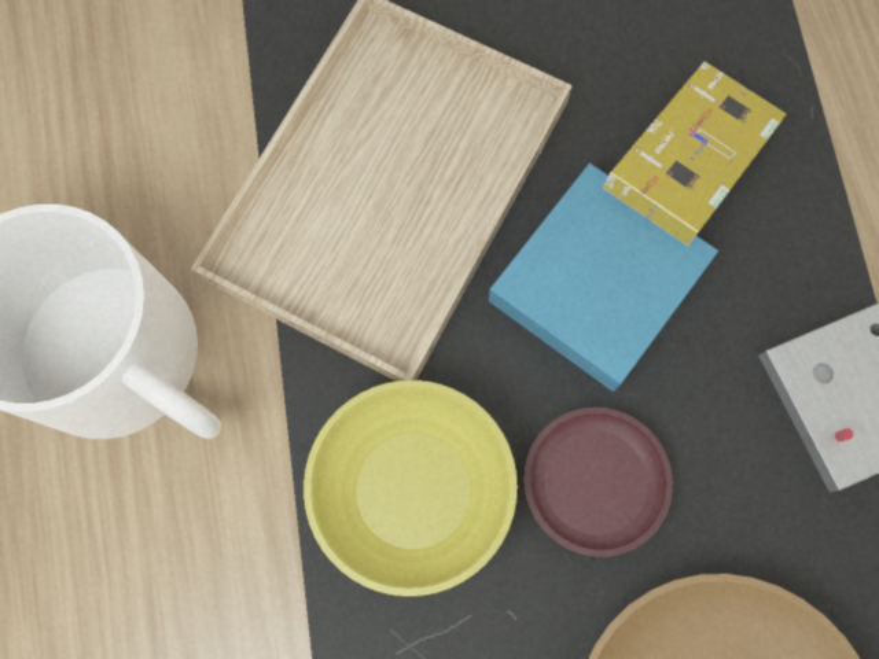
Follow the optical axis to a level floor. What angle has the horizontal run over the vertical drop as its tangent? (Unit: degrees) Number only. 15
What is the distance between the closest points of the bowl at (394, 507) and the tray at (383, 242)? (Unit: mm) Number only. 9
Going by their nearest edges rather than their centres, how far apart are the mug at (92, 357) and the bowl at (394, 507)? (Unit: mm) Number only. 39
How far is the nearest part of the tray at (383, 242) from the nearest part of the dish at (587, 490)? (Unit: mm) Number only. 61
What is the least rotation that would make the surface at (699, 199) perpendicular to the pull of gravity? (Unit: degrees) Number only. 14
